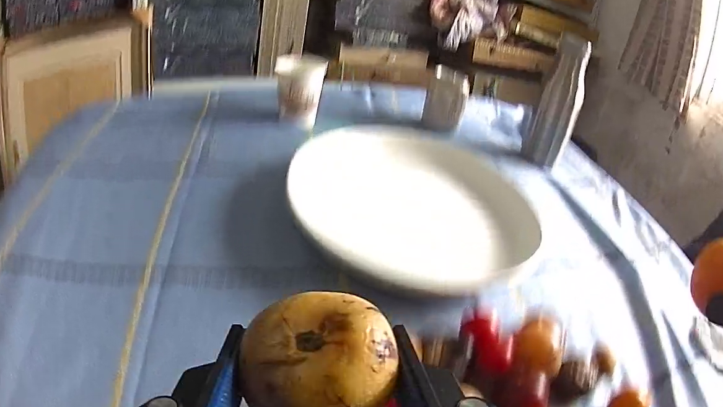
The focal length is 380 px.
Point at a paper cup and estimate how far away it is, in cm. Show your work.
Position in the image: (302, 90)
Opposite edges: (276, 84), (321, 94)
Size in the image = √((321 − 276)² + (94 − 84)²) = 46 px
True size ≈ 6.4 cm
Distance = focal length × true size / size in the image = 380 × 6.4 / 46 = 52.9 cm
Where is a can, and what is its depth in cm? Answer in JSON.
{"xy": [446, 102], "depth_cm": 52.5}
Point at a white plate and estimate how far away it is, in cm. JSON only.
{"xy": [412, 218], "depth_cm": 36.3}
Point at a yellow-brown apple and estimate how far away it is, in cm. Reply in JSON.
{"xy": [319, 373], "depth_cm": 9.0}
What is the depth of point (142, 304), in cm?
26.4
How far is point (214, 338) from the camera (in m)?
0.250
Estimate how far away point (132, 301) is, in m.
0.264
